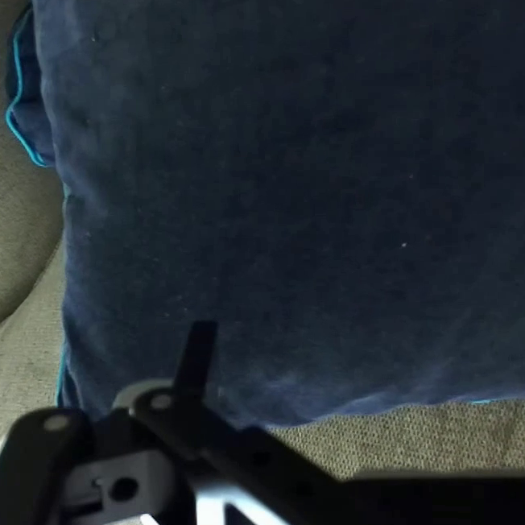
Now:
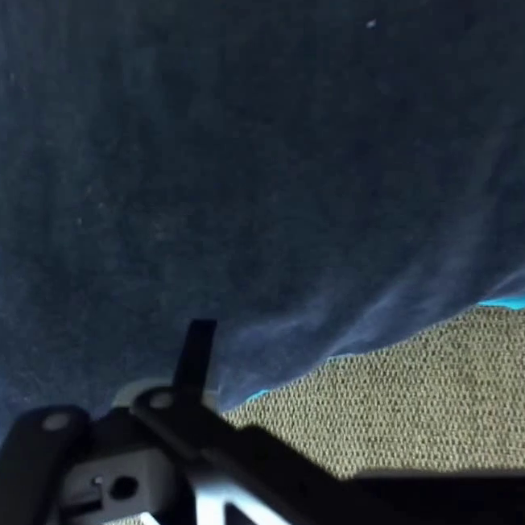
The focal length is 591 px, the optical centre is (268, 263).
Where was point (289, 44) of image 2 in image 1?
[354, 274]
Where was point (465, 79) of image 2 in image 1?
[454, 313]
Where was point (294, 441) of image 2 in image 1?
[307, 434]
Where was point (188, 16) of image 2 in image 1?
[295, 244]
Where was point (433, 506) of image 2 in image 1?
on the gripper
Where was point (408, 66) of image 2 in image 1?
[422, 300]
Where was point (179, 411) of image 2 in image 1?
on the gripper
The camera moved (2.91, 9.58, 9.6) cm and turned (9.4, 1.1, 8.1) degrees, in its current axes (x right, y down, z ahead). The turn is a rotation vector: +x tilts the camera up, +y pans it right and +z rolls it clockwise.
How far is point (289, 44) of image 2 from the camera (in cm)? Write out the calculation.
In image 1: (354, 274)
Lens distortion: small
Without the rotation = (354, 274) rotated by (-9.4, -1.1, -8.1) degrees = (351, 360)
Disparity in y = 360 − 44 = 316 px
Pixels from centre = 360 − 263 = 97 px
Depth = (focal length × move down − pixels from centre × move ahead) / disparity = (591 × 9.58 − 97 × 9.6) / 316 = (5661.78 − 931.2) / 316 = 4730.58 / 316 = 15.0 cm
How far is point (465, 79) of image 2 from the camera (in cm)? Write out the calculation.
In image 1: (454, 313)
Lens distortion: small
Without the rotation = (454, 313) rotated by (-9.4, -1.1, -8.1) degrees = (458, 385)
Disparity in y = 385 − 79 = 306 px
Pixels from centre = 385 − 263 = 122 px
Depth = (focal length × move down − pixels from centre × move ahead) / disparity = (591 × 9.58 − 122 × 9.6) / 306 = (5661.78 − 1171.2) / 306 = 4490.58 / 306 = 14.7 cm
